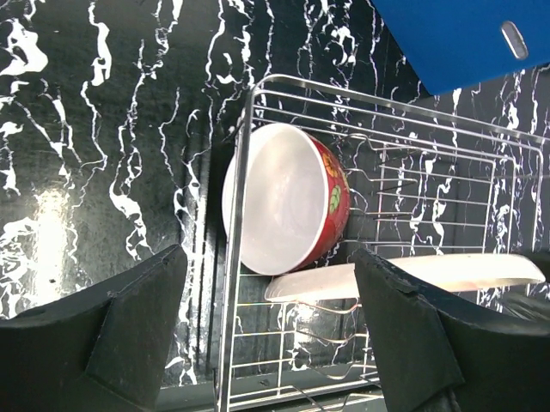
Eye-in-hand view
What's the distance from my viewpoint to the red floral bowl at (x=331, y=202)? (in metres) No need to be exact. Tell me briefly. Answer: The distance between the lens and the red floral bowl at (x=331, y=202) is 0.22 metres.
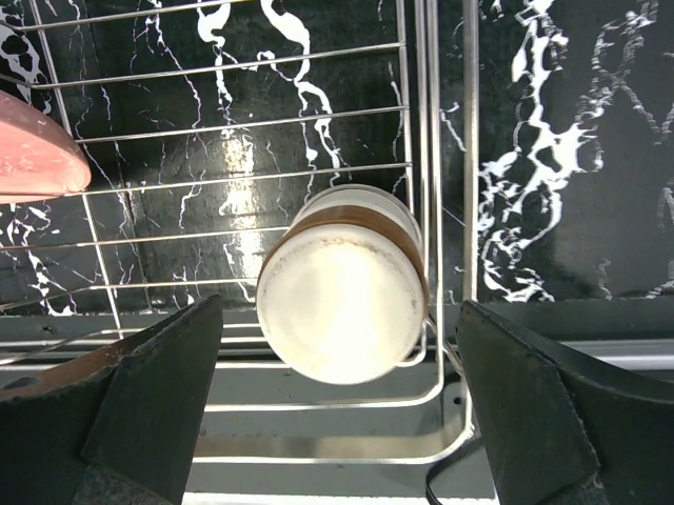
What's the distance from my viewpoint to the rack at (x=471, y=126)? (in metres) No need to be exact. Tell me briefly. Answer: The distance between the lens and the rack at (x=471, y=126) is 0.23 metres.
